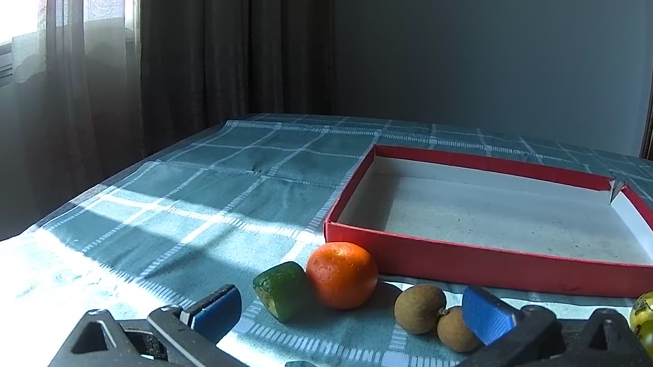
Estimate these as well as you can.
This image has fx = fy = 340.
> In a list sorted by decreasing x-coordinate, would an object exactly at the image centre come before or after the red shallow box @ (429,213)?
After.
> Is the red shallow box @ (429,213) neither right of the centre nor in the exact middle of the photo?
No.
